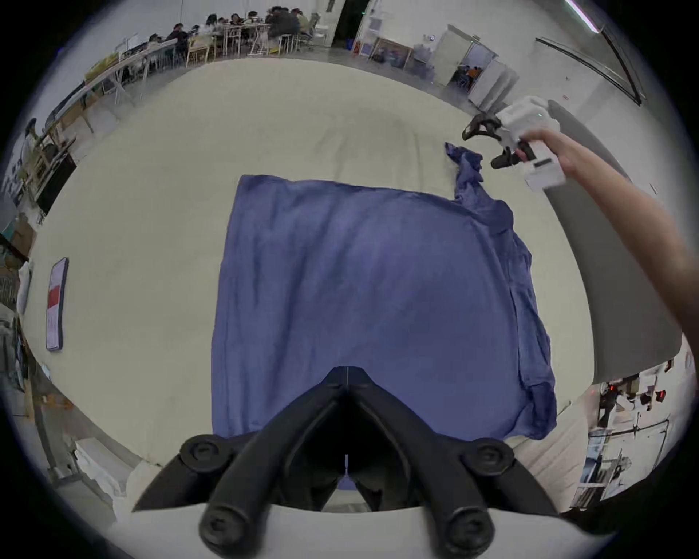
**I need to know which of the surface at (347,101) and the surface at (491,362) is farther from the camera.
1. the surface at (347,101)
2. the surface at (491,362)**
1

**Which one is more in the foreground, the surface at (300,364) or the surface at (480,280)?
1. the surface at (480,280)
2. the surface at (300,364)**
2

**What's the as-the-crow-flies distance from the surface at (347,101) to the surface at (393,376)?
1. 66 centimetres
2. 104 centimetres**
1

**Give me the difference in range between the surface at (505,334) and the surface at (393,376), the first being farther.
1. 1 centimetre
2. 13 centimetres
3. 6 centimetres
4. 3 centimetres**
3

